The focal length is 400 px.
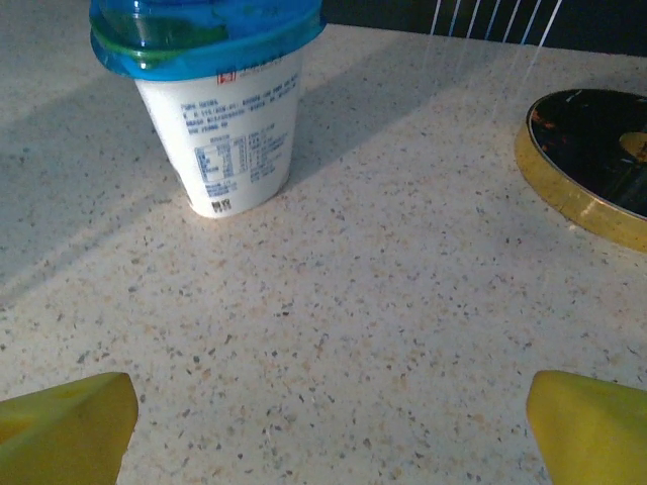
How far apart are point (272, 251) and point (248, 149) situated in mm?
53

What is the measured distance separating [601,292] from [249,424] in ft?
0.602

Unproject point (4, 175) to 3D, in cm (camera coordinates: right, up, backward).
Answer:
(-19.2, 4.3, -23.5)

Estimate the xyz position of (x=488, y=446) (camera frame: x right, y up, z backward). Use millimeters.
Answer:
(63, -77, -151)

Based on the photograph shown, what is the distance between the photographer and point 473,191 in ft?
0.811

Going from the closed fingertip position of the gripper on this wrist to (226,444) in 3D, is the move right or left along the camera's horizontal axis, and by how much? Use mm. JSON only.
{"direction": "left", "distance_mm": 38}

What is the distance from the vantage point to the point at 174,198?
0.230m

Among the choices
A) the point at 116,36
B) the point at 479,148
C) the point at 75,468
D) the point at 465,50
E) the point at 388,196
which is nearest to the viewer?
the point at 75,468

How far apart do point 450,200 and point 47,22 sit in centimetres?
41.3

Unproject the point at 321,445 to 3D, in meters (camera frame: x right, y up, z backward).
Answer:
(-0.001, -0.075, -0.148)

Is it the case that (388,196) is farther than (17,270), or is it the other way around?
(388,196)

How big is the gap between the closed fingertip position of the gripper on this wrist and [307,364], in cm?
7.8

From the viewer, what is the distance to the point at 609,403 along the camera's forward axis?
7.2cm

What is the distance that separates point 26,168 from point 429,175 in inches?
9.86

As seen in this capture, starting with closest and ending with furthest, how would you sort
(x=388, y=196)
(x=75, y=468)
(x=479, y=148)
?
(x=75, y=468) → (x=388, y=196) → (x=479, y=148)

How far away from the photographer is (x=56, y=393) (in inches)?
3.14

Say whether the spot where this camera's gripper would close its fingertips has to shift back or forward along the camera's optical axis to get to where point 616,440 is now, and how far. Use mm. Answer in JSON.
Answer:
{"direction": "back", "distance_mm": 26}

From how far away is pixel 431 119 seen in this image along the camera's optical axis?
0.979 feet

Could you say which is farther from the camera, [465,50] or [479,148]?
[465,50]

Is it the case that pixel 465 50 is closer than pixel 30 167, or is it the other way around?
pixel 30 167

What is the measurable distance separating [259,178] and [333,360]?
102 millimetres

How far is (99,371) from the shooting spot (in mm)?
162

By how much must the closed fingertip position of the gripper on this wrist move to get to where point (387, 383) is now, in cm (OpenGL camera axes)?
(2.5, -2.3, -7.2)

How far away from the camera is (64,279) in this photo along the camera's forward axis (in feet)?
0.622

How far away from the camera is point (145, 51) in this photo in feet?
0.447

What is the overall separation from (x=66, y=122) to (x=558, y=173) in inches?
12.77

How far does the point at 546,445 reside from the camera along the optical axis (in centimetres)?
8.7
